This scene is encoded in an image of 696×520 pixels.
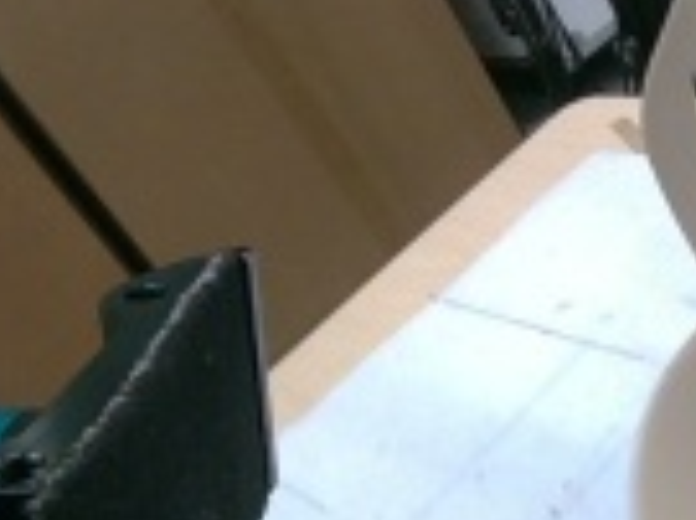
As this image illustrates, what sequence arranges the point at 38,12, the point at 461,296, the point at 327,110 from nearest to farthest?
the point at 461,296 → the point at 38,12 → the point at 327,110

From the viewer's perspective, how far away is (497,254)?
23.94 inches

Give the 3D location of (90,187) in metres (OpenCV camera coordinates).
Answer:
(-0.419, -0.121, 1.990)

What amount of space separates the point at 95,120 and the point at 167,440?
1942mm

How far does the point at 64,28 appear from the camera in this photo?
1.93 meters

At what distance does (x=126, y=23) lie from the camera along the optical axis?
1965 mm

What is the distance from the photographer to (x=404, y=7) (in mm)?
2166

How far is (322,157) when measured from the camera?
6.995 feet

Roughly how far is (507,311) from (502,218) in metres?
0.13

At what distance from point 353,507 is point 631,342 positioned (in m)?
0.14

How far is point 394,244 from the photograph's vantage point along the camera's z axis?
2.23 m

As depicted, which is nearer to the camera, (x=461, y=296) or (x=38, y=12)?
(x=461, y=296)

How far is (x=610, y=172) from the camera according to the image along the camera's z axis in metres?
0.61

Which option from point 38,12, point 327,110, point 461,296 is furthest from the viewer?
point 327,110

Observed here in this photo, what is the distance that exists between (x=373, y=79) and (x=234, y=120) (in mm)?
282

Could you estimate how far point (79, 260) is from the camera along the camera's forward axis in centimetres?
201.3

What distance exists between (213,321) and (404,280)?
57.9 cm

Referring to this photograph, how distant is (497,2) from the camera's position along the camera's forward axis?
7.588 ft

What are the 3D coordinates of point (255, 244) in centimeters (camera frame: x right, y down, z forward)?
(-15.8, -2.8, 211.3)

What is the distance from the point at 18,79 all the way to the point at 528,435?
1.61 m

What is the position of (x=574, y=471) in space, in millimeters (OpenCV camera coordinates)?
(90, 83, 431)

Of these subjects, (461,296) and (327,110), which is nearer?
(461,296)
